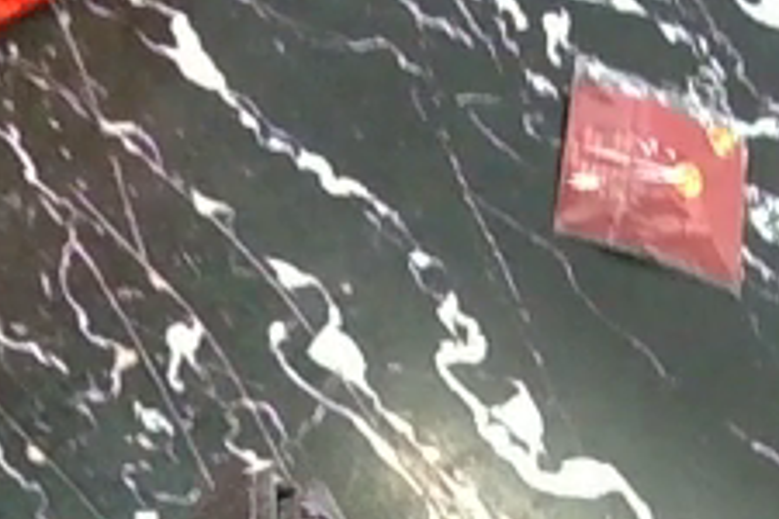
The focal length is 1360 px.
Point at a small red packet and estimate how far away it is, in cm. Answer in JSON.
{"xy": [649, 167], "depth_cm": 46.7}
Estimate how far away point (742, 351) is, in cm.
45.8
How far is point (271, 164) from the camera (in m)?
0.433
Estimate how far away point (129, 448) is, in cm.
38.6
